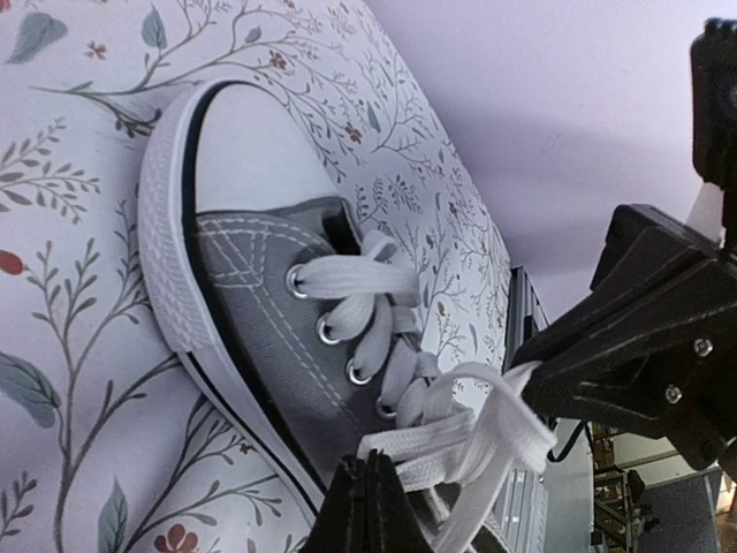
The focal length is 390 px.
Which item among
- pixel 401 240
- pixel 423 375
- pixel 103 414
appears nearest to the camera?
pixel 103 414

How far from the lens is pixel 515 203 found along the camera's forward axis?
558mm

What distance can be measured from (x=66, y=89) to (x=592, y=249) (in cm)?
65.4

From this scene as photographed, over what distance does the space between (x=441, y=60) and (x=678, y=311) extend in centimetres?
49.2

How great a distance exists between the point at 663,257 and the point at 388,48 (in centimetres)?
42.1

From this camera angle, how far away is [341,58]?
0.30 meters

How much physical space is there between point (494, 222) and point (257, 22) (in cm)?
41.5

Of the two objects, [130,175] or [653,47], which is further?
[653,47]

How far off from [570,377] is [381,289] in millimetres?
59

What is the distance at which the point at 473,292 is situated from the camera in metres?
0.36

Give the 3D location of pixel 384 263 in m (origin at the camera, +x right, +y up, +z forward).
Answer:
(0.006, 0.002, 0.125)

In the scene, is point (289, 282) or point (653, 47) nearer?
point (289, 282)

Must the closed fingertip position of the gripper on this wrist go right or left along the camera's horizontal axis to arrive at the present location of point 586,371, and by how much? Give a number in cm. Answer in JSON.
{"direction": "right", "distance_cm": 5.9}

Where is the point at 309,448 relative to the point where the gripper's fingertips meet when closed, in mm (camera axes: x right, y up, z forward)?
(-16, 2, 9)

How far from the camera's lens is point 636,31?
1.209 ft

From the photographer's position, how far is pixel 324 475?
0.10 meters

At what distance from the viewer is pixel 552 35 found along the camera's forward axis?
0.41 meters

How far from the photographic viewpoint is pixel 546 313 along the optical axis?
648 millimetres

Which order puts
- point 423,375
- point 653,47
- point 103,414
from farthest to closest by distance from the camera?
point 653,47
point 423,375
point 103,414

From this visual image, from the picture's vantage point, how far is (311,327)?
10.6 cm

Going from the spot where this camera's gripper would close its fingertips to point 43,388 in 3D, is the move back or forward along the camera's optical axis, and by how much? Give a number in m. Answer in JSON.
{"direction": "back", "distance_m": 0.018}

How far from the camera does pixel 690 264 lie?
0.10 meters

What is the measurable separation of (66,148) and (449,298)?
0.27 meters

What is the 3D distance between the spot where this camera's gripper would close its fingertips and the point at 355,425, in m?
0.01

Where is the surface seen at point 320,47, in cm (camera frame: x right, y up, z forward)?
(-3.5, 17.5, 27.4)

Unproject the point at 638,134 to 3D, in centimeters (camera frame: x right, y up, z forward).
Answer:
(38.6, 19.3, 43.9)

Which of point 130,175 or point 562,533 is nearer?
point 130,175
